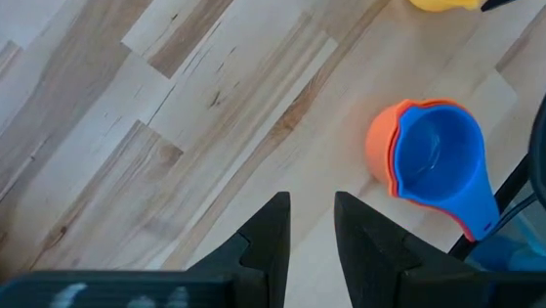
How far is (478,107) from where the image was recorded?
29.7 centimetres

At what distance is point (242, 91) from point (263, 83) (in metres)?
0.02

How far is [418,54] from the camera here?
27.9 cm

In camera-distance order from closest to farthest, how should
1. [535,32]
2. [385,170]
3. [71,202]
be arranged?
[385,170] < [71,202] < [535,32]

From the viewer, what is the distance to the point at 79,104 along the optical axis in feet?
0.81

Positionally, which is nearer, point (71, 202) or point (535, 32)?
point (71, 202)

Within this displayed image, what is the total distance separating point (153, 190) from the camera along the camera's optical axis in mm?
265

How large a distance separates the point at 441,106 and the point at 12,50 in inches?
12.36

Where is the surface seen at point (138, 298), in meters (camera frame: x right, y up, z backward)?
(-0.015, -0.016, -0.037)

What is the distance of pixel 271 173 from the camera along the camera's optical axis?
0.911ft

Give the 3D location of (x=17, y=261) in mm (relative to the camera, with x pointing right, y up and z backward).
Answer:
(-203, -85, -259)

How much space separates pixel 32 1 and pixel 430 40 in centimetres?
31.7

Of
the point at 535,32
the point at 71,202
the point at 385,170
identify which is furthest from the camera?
the point at 535,32

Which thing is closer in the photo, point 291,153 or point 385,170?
point 385,170

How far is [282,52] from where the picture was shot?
0.26m

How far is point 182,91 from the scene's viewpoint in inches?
10.06

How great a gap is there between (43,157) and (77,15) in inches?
4.35

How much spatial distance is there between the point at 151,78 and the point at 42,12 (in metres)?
0.09

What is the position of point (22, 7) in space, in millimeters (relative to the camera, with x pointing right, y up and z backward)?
(-177, 104, -230)

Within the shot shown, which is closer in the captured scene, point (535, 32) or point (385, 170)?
point (385, 170)

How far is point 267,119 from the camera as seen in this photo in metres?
0.27

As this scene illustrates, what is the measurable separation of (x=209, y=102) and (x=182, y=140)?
38 mm

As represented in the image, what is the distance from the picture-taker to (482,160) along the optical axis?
0.24 metres
